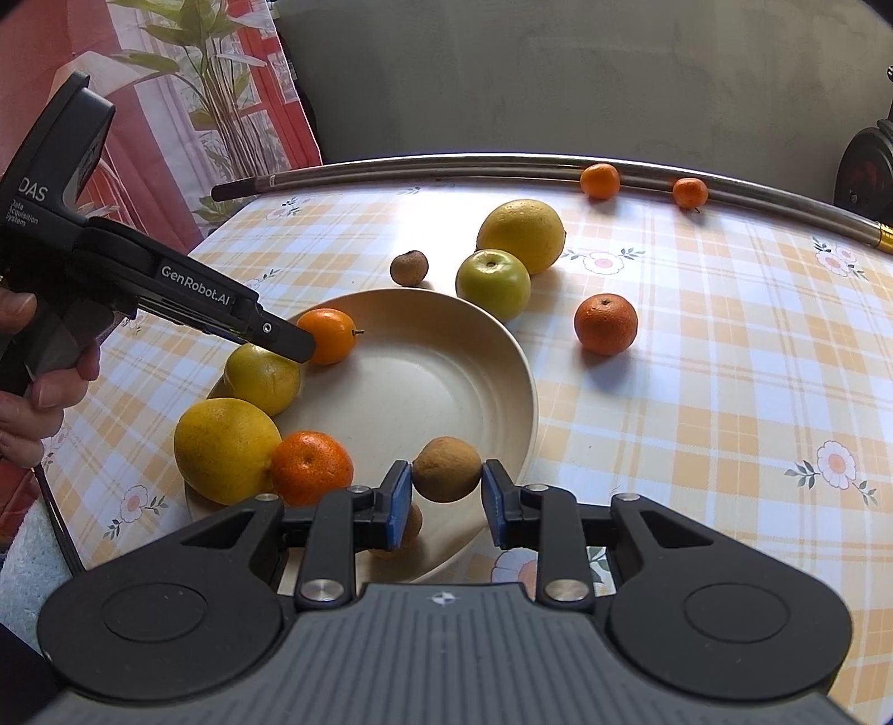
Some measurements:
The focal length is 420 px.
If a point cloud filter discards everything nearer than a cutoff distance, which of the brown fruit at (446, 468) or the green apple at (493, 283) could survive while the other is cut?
The green apple.
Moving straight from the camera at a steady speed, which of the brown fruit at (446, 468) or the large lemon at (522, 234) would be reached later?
The large lemon.
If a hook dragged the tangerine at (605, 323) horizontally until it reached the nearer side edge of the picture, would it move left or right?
Right.
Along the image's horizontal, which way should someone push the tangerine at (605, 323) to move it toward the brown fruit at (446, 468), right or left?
Left.
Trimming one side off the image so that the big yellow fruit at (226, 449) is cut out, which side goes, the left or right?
Left.
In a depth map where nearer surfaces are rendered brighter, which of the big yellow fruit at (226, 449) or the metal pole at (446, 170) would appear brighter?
The big yellow fruit.
